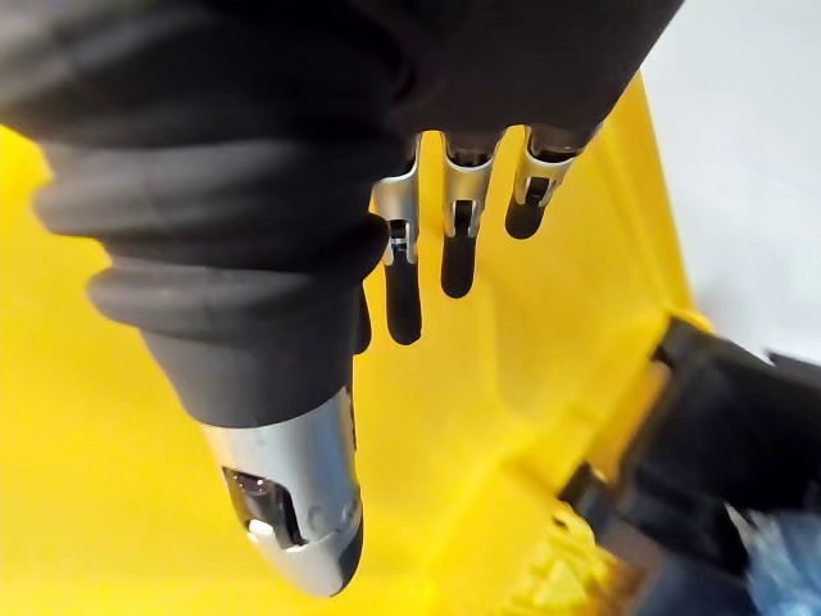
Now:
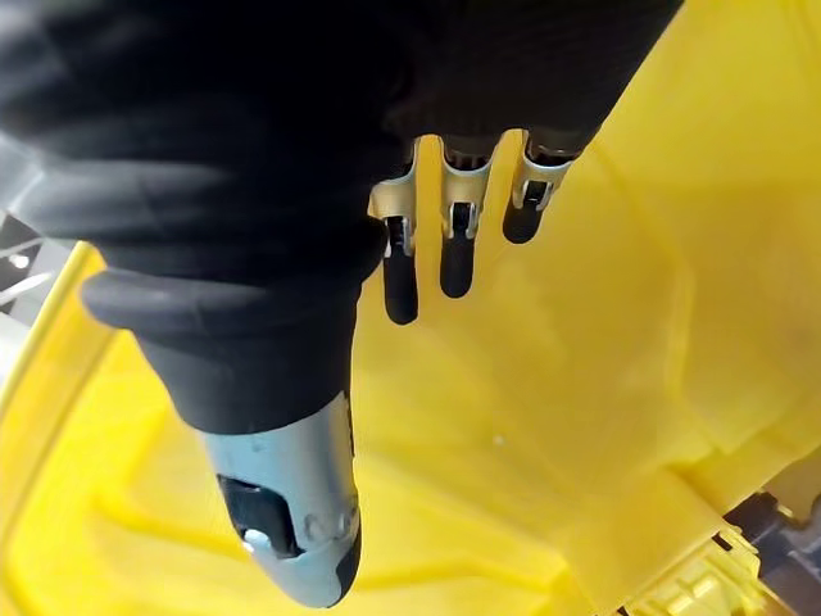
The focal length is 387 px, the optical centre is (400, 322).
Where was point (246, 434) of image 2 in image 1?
on the gripper
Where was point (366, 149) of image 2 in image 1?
on the gripper
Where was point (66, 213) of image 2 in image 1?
on the gripper
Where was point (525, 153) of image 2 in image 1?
on the gripper
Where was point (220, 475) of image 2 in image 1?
on the gripper
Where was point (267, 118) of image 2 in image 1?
on the gripper
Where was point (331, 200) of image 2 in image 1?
on the gripper
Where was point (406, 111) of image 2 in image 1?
on the gripper
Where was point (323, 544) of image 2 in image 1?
on the gripper
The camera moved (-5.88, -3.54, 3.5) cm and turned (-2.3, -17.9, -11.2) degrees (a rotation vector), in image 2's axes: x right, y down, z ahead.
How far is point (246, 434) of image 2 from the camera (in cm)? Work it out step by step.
In image 1: it moves with the camera, so can't triangulate
Depth ~ 6.4 cm
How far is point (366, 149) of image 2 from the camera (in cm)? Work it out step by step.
In image 1: it moves with the camera, so can't triangulate
Depth ~ 5.3 cm
